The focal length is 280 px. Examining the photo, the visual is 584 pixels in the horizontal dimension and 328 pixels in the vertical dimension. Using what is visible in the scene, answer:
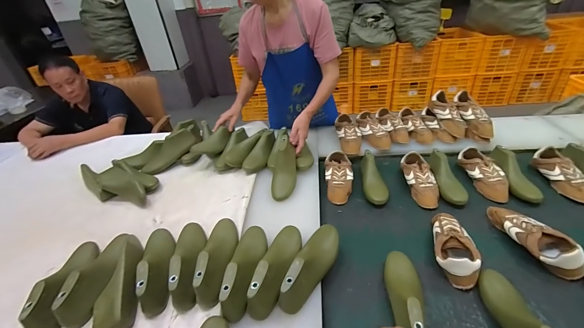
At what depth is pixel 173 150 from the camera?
1.169m

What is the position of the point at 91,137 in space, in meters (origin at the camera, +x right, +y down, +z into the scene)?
(-1.021, -0.135, 1.426)

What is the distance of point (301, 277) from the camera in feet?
2.068

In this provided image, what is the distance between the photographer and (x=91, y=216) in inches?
37.62

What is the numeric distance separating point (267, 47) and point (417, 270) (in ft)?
3.161

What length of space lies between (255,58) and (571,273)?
121.4cm

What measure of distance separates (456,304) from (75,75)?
1.918 m

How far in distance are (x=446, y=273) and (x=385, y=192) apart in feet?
1.055

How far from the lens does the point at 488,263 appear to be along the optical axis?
0.743 metres

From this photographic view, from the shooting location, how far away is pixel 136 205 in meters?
1.021

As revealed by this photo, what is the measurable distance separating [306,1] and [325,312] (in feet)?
3.365

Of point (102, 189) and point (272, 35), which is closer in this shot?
point (102, 189)

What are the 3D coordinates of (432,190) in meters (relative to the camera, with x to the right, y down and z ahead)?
(0.461, 0.087, 0.920)

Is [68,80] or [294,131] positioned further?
[68,80]

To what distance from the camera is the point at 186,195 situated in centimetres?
105.9

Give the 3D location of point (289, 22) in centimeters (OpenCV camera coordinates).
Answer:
(-0.9, -55.0, 108.5)

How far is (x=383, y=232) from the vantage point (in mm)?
856

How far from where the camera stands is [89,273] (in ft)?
2.197

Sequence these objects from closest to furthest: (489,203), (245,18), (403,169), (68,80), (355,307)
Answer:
1. (355,307)
2. (489,203)
3. (403,169)
4. (245,18)
5. (68,80)

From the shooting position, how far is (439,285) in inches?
27.49

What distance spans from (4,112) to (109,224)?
5.501ft

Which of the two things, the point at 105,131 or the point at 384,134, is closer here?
the point at 384,134

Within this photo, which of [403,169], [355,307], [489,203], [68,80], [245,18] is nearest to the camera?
[355,307]
